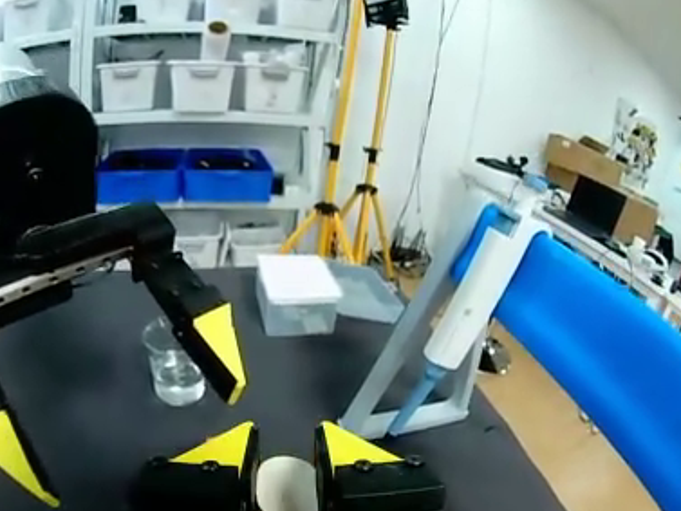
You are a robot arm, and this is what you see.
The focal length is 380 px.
- spatial distance the point at column 600, row 239 to the point at column 447, row 18 (m): 1.72
- distance from camera to the point at column 306, row 241 (m): 2.26
- farthest of the point at column 550, row 91 and the point at column 447, row 18: point at column 550, row 91
- the point at column 600, row 239 depth value (m): 1.55
- est. distance the point at column 470, row 468 to the point at column 564, row 486 (m): 1.29
- the point at column 550, row 91 to the point at column 306, row 241 dist (m): 2.47
- closer to viewer the point at column 526, row 136 vs the point at column 470, row 468: point at column 470, row 468
